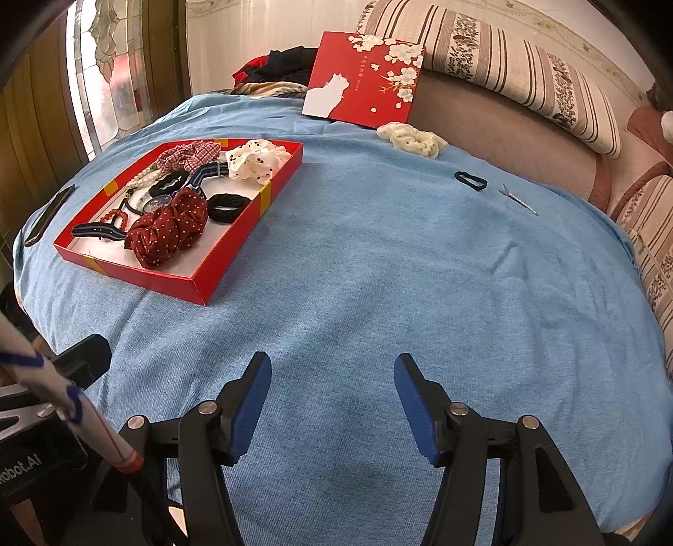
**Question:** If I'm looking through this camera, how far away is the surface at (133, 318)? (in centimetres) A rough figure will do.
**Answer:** Depth: 16 cm.

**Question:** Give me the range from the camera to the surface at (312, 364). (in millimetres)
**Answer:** About 156 mm.

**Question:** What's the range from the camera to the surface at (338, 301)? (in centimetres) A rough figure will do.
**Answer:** Somewhere near 19 cm.

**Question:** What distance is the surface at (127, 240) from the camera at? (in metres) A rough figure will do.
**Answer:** About 0.18 m from the camera.

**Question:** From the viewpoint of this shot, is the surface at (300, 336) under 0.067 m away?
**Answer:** Nope.

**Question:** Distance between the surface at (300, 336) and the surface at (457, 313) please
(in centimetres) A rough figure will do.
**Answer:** That's roughly 12 cm.

